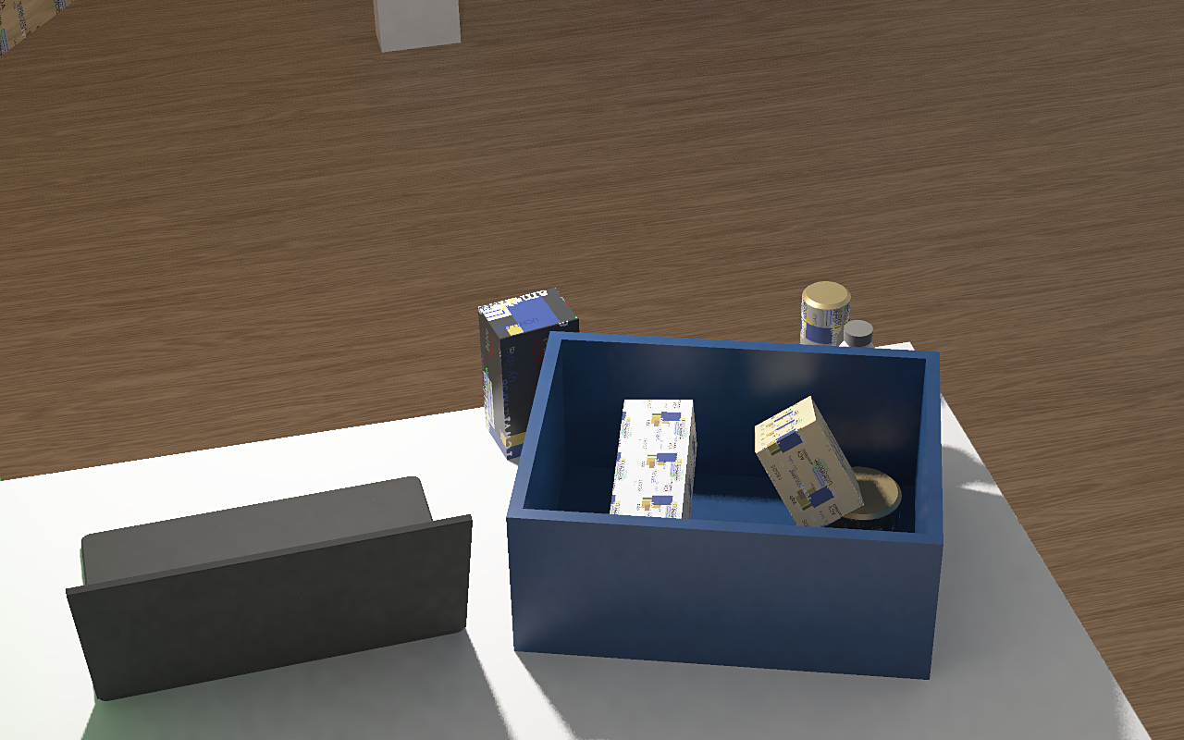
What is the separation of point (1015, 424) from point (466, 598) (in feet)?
6.140

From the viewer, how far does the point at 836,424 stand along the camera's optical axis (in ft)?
7.189

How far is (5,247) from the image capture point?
13.767 ft

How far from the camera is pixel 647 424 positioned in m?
2.089

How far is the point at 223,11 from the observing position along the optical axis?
16.474 ft

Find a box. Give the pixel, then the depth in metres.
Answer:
[807, 465], 1.996 metres

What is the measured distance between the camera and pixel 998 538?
2.161 m

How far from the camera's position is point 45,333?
3.950m

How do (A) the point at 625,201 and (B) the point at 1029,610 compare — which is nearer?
(B) the point at 1029,610

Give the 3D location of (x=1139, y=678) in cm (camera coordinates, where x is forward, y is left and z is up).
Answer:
(315.7, -82.2, -46.3)

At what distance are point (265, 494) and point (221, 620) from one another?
341 millimetres

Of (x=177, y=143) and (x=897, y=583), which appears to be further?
(x=177, y=143)

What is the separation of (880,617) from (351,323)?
214.6 cm

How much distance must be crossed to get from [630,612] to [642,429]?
0.194 metres

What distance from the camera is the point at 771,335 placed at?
3.895 metres

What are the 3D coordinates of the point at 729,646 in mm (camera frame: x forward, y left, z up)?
(2004, -131, -263)

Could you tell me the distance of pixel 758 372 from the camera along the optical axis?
7.100 ft

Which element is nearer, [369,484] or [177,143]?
[369,484]
